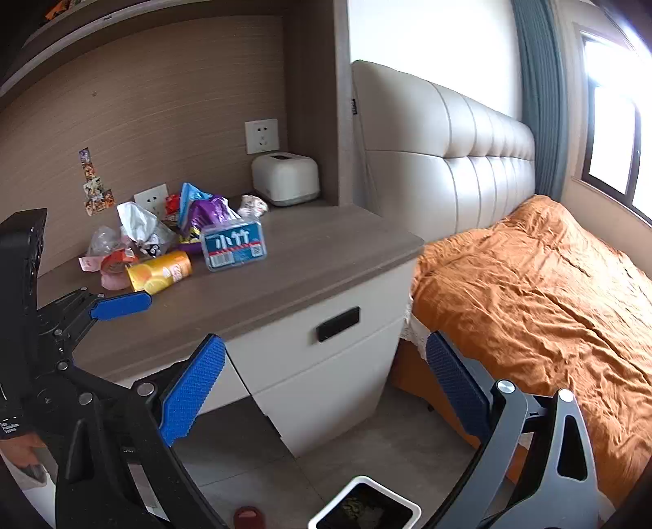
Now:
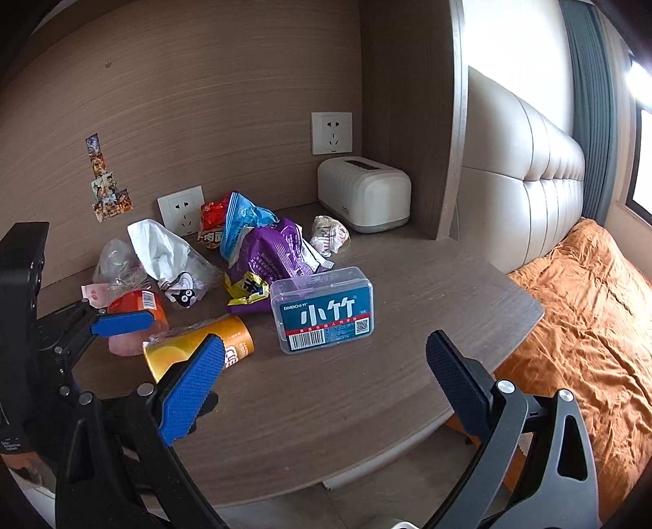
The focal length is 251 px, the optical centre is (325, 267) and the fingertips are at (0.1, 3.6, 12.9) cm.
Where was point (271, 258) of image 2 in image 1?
[205, 217]
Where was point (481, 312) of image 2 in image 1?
[358, 245]
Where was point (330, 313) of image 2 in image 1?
[234, 241]
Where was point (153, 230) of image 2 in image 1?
[133, 209]
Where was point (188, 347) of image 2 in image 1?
[153, 265]
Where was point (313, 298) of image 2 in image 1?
[222, 231]
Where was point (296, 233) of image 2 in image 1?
[223, 204]
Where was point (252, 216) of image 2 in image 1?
[197, 198]
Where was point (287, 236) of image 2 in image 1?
[216, 205]
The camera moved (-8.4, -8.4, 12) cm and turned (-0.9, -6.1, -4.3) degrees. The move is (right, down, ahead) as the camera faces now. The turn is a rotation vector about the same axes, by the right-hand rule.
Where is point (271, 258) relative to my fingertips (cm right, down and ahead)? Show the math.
Match in image 1: (205, 217)
Lens distortion: too large to triangulate
Estimated depth ≈ 23.6 cm
Right of the camera = (x - centre x) · depth / focal length = (271 - 325) · 23.6 / 251 = -5.1 cm
Down from the camera = (y - centre y) · depth / focal length = (258 - 267) · 23.6 / 251 = -0.8 cm
Offset = (right, down, depth) - fingertips = (-5.1, -0.8, 23.6) - (0.1, 3.6, 12.9) = (-5.2, -4.4, 10.7) cm
Between the fingers? no
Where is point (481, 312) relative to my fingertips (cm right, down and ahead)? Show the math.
Match in image 1: (358, 245)
Lens distortion: too large to triangulate
Estimated depth ≈ 23.7 cm
Right of the camera ≈ 17.5 cm
Down from the camera ≈ 5.0 cm
Offset = (right, down, depth) - fingertips = (17.5, 5.0, 23.7) - (0.1, 3.6, 12.9) = (17.4, 1.4, 10.8) cm
Between the fingers? no
